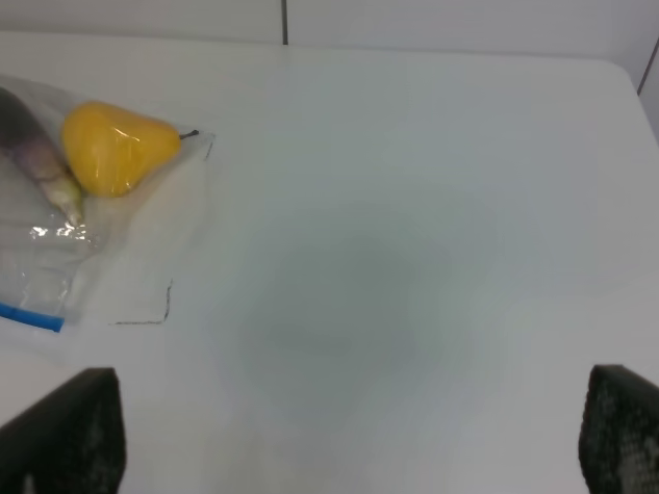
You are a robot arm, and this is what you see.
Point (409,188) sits 0.552 metres from the camera.
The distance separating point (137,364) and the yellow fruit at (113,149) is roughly 0.178 metres.
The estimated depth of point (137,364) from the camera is 0.431 metres.
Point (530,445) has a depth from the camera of 0.399 metres.
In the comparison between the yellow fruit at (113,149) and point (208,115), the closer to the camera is the yellow fruit at (113,149).
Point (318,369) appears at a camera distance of 0.431 metres.
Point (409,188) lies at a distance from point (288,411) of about 0.233 metres.
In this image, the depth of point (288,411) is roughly 0.410 metres.
